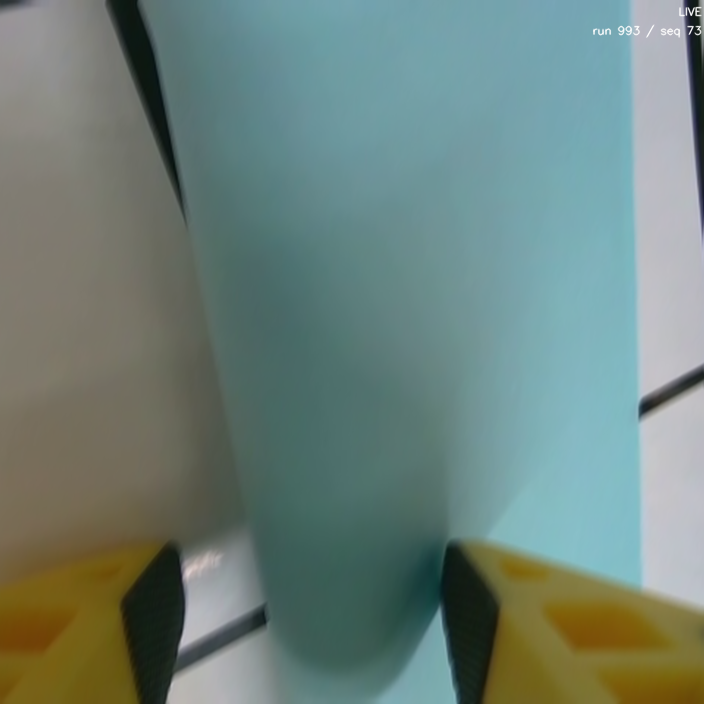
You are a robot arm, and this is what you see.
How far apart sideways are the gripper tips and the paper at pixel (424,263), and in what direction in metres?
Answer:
0.019 metres right
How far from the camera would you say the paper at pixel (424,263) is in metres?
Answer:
about 0.097 metres
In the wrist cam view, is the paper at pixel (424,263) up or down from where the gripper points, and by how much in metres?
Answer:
0.043 metres up
